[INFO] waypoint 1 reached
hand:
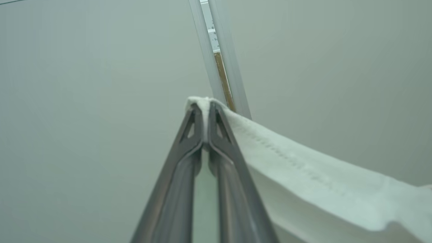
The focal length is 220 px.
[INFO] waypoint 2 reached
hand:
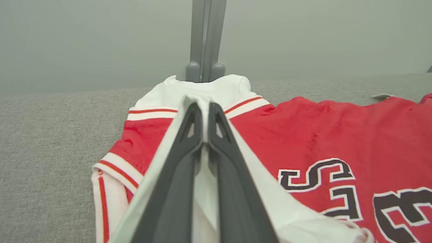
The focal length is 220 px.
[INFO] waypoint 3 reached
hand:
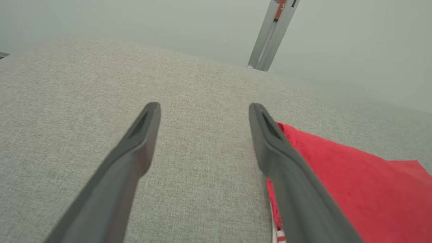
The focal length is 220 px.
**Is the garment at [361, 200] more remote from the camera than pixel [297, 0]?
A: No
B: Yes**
A

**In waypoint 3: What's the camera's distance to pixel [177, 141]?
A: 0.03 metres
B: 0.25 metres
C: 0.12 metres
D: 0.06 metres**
B

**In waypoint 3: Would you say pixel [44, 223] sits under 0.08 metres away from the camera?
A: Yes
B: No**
B

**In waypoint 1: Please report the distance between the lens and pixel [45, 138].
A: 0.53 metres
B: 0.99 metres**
A

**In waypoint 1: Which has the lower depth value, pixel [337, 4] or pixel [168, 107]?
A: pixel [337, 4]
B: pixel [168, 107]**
B

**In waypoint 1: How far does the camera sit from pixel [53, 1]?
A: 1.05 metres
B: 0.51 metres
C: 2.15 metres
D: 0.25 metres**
B

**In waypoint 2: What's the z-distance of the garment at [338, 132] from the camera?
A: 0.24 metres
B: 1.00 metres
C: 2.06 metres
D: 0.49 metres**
A

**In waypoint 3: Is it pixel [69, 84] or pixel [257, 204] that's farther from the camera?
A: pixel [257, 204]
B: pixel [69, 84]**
B

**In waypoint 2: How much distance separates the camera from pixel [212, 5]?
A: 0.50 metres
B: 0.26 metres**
A

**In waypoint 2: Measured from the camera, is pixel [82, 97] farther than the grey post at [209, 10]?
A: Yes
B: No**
B

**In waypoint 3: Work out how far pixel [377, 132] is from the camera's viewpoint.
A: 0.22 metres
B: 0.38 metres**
B

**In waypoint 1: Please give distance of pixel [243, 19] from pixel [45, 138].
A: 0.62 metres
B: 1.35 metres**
A

